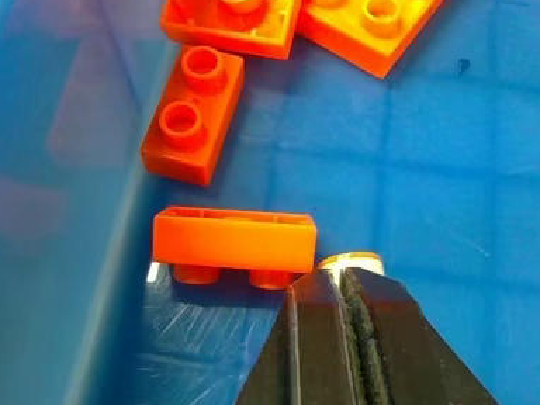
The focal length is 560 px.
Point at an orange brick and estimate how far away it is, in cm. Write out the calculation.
Pixel: (234, 242)
Endpoints: (152, 243), (315, 254)
Apparent size = sqrt((315 - 152)**2 + (254 - 243)**2) = 163 px
True size ~ 3.5 cm
Distance = focal length * true size / apparent size = 560 * 3.5 / 163 = 12.0 cm
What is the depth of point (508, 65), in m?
0.151
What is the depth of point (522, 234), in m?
0.133
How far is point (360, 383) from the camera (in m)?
0.068
